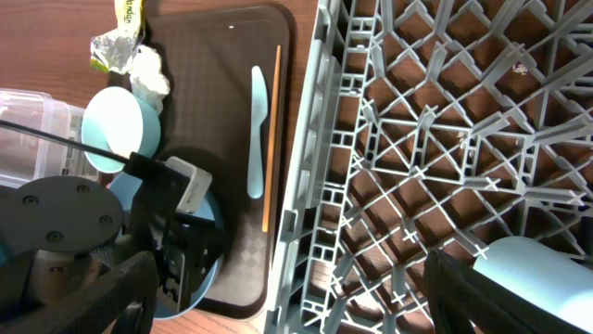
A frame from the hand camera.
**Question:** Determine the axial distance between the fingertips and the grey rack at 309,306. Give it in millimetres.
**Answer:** About 182 mm.

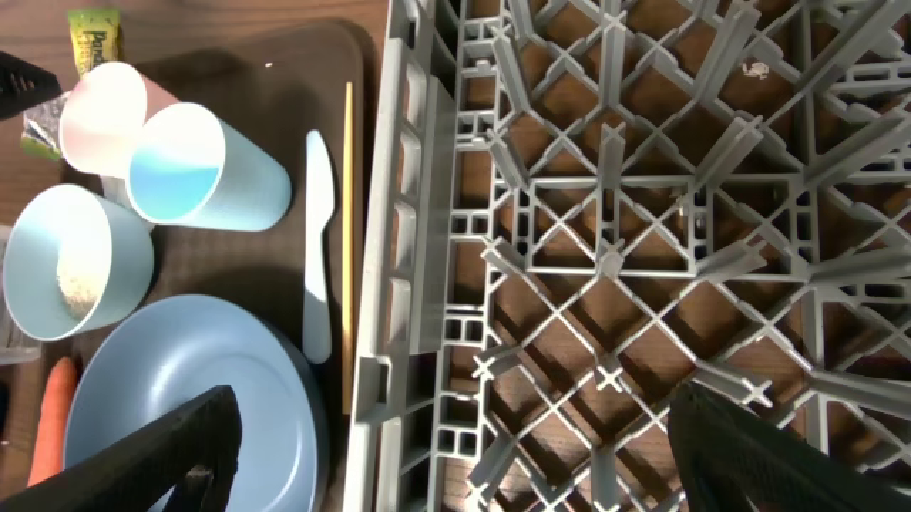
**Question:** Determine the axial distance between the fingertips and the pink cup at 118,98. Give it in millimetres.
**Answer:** About 263 mm.

